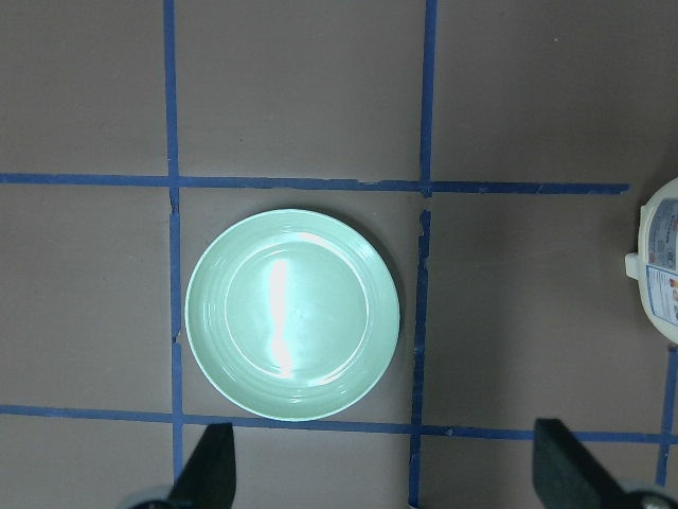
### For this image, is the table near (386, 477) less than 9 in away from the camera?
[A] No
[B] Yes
[A]

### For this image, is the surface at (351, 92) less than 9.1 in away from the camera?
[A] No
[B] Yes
[A]

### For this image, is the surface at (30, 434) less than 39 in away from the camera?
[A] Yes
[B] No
[A]

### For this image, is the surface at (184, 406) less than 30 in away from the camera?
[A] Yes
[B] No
[A]

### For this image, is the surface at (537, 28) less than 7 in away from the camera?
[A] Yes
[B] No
[B]

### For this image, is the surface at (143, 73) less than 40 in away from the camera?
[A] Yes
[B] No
[A]

